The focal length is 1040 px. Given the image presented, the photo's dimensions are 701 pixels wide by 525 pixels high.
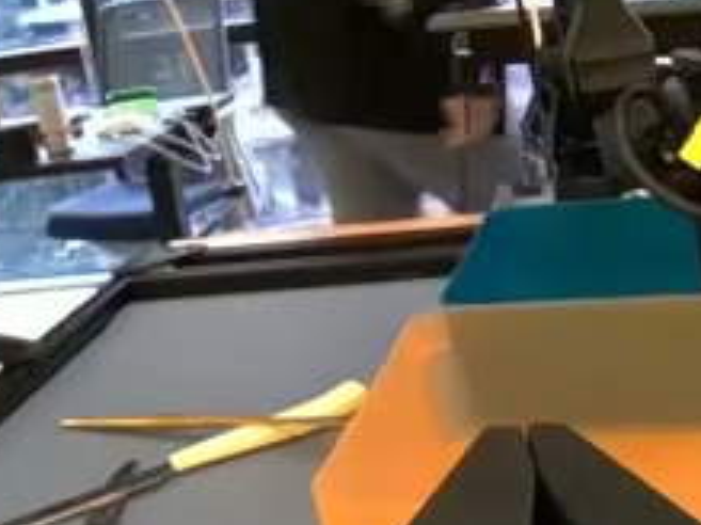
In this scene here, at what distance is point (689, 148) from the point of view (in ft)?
1.655

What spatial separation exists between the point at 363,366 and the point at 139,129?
1810 mm

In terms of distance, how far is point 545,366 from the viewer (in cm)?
49.6

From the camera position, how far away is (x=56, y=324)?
0.732 meters

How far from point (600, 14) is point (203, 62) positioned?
2844 millimetres

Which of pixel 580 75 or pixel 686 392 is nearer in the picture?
pixel 686 392

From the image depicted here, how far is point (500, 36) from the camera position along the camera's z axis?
4.021 ft

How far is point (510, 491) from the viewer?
0.281ft

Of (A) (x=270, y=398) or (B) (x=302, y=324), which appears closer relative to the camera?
(A) (x=270, y=398)

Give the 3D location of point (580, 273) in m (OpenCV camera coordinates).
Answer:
(0.152, 0.008, 0.671)

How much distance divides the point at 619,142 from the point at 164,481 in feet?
0.939

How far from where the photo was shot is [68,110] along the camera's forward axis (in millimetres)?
2306

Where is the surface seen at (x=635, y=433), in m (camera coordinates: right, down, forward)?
(0.138, 0.083, 0.490)

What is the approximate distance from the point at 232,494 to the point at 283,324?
0.734 feet

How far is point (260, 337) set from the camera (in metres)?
0.703

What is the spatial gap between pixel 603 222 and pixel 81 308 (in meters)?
0.375

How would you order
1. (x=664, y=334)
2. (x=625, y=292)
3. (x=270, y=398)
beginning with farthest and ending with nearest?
1. (x=625, y=292)
2. (x=270, y=398)
3. (x=664, y=334)

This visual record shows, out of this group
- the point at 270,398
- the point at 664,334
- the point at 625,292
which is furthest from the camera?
the point at 625,292

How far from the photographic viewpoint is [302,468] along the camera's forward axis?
51.3cm

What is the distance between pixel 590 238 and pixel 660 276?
0.051m

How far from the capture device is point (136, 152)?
2239 millimetres

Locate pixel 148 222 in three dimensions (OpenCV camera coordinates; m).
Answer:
(-0.468, -0.093, 2.479)
